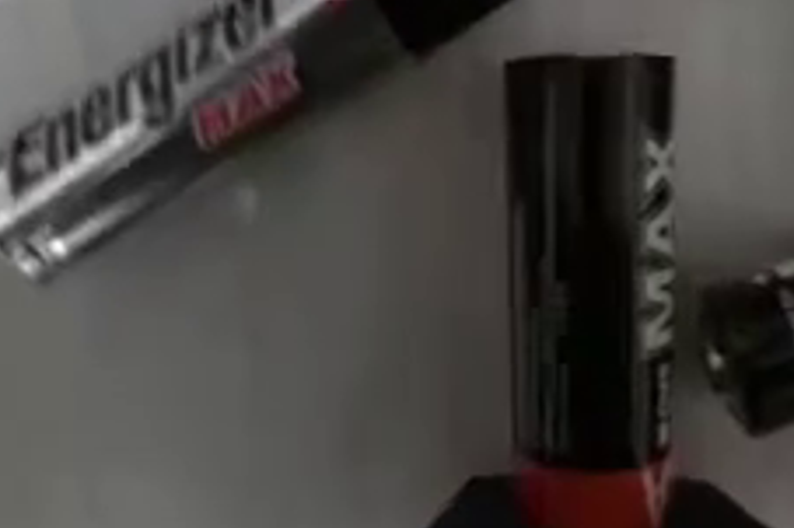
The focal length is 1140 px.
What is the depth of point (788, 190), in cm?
10.2
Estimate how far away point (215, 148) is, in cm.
9.3
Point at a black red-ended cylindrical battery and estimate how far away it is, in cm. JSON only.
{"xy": [585, 99], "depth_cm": 8.6}
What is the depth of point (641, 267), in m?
0.090
